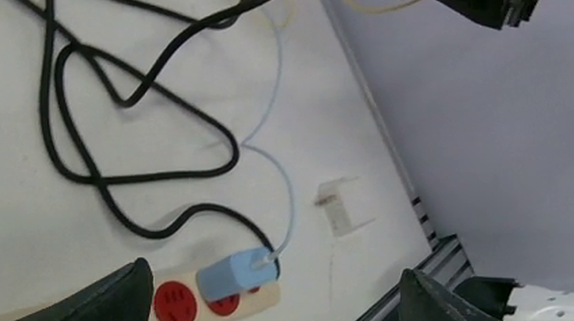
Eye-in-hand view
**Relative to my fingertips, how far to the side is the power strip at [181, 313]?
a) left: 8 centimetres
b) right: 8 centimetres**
a

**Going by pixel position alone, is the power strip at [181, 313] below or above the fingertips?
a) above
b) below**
b

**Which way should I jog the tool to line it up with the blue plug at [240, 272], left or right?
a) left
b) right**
a

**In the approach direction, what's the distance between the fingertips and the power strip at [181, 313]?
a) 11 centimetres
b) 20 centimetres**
a

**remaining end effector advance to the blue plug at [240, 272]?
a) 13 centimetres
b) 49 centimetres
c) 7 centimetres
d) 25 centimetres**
a

